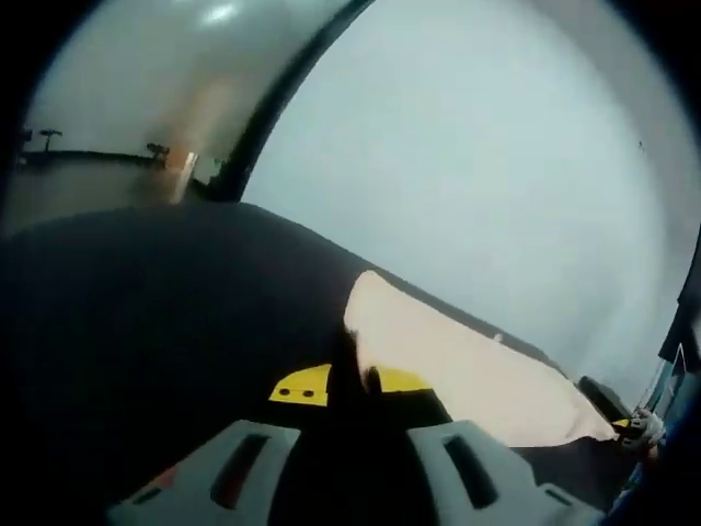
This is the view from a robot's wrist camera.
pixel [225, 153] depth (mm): 480
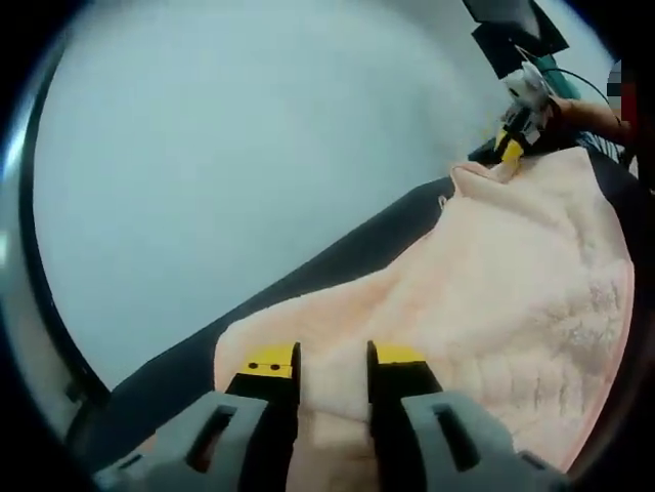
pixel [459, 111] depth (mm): 1145
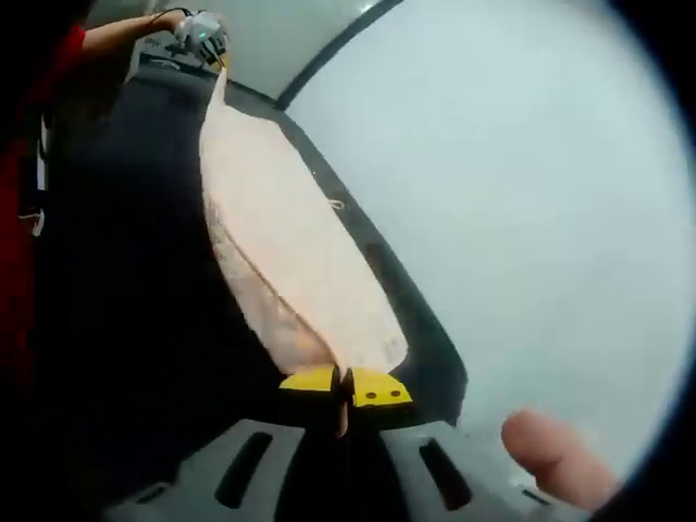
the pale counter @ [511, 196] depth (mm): 440
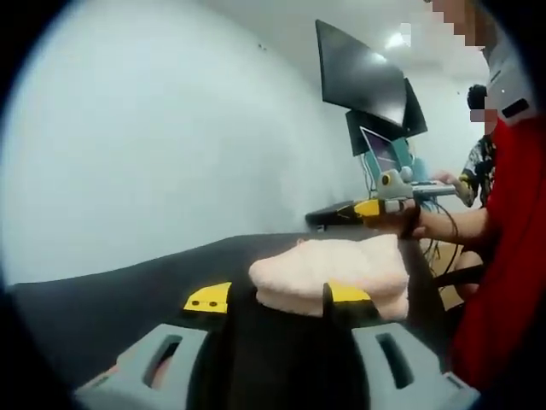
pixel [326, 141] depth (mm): 1904
